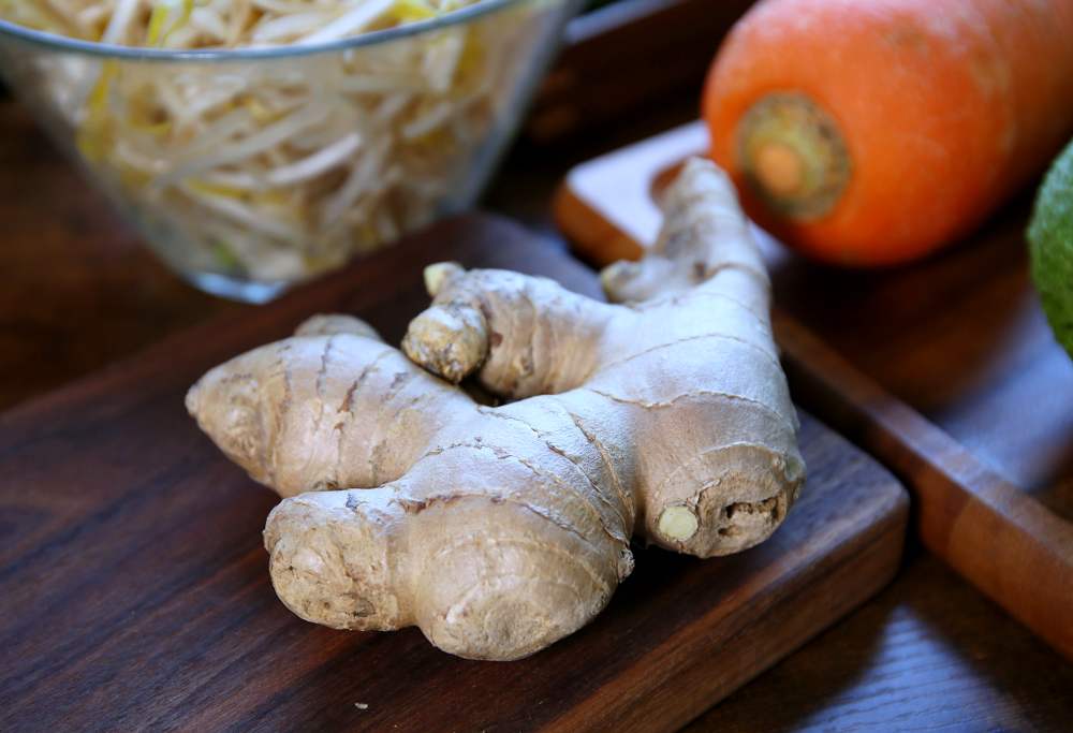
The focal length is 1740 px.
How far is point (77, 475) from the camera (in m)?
0.391
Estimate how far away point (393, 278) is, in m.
0.438
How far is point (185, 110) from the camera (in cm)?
41.9
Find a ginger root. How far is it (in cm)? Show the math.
Pixel: (526, 460)
Endpoints: (268, 521), (775, 357)
Apparent size = sqrt((775 - 268)^2 + (521 - 357)^2) = 533 px
Physical size: about 10.5 cm
Depth = focal length * physical size / apparent size = 1740 * 10.5 / 533 = 34.3 cm
